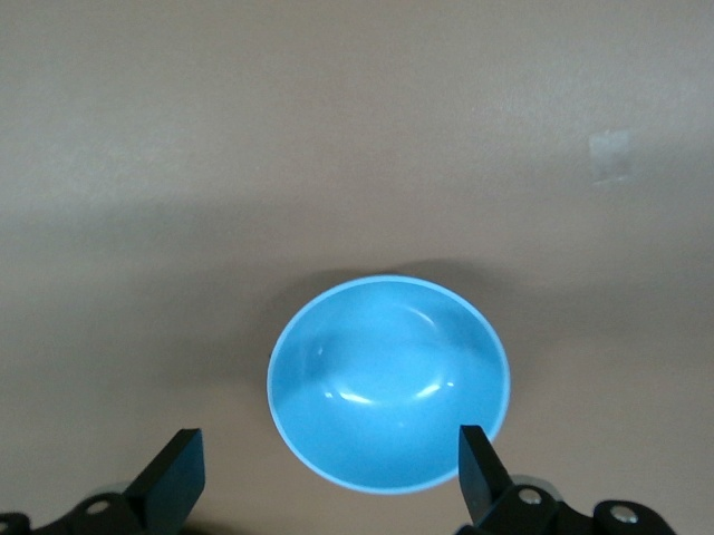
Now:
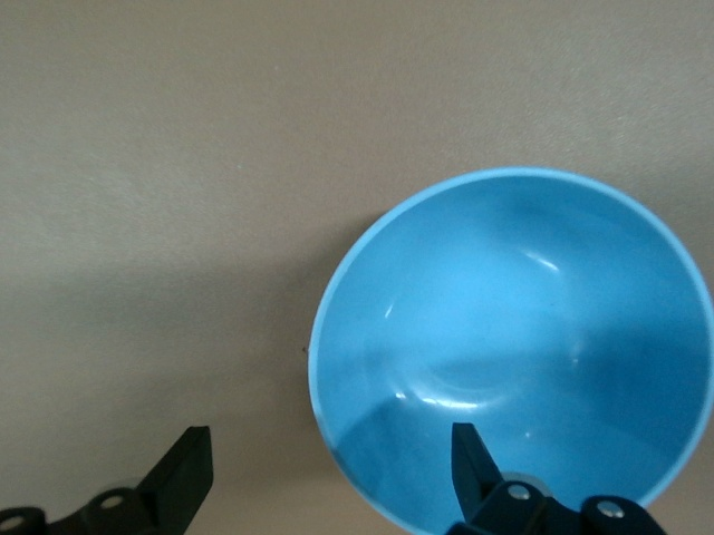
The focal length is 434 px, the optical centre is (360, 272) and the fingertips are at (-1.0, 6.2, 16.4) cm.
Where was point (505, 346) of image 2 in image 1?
[399, 368]
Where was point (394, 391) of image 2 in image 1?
[324, 392]
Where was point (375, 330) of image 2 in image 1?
[313, 353]
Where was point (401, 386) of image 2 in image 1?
[329, 388]
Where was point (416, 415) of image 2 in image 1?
[338, 406]
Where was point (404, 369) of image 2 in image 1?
[332, 378]
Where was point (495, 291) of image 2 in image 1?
[394, 334]
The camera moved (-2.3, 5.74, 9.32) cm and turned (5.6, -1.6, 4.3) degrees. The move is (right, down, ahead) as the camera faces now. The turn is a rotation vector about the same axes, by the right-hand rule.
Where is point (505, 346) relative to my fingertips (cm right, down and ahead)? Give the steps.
In image 1: (399, 368)
Lens distortion: small
Without the rotation = (399, 368) rotated by (-5.6, 1.6, -4.3) degrees = (421, 410)
Shift in x = 421 − 505 = -84 px
Pixels from centre = 421 − 360 = 61 px
Depth = (focal length × move right − pixels from centre × move ahead) ÷ shift = (434 × (-2.3) − 61 × 9.32) ÷ (-84) = (-998.2 − 568.52) ÷ (-84) = -1566.72 ÷ (-84) = 18.7 cm
Right of the camera = (x − centre x) × depth ÷ focal length = (505 − 360) × 18.7 ÷ 434 = 6.2 cm
Down from the camera = (y − centre y) × depth ÷ focal length = (346 − 272) × 18.7 ÷ 434 = 3.2 cm
Offset = (right, down, depth) − fingertips = (6.2, 3.2, 18.7) − (-1.0, 6.2, 16.4) = (7.2, -3.0, 2.3) cm
Would closing now pinch that exact spot? no
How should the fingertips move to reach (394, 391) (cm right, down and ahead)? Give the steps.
In image 1: (324, 392)
Lens distortion: small
Without the rotation = (324, 392) rotated by (-5.6, 1.6, -4.3) degrees = (346, 441)
Shift in y = 441 − 391 = 50 px
Pixels from centre = 441 − 272 = 169 px
Depth = (focal length × move down − pixels from centre × move ahead) ÷ shift = (434 × 5.74 − 169 × 9.32) ÷ 50 = (2491.16 − 1575.08) ÷ 50 = 916.08 ÷ 50 = 18.3 cm
Right of the camera = (x − centre x) × depth ÷ focal length = (394 − 360) × 18.3 ÷ 434 = 1.4 cm
Down from the camera = (y − centre y) × depth ÷ focal length = (391 − 272) × 18.3 ÷ 434 = 5.0 cm
Offset = (right, down, depth) − fingertips = (1.4, 5.0, 18.3) − (-1.0, 6.2, 16.4) = (2.4, -1.2, 1.9) cm
Would closing now pinch that exact spot? no
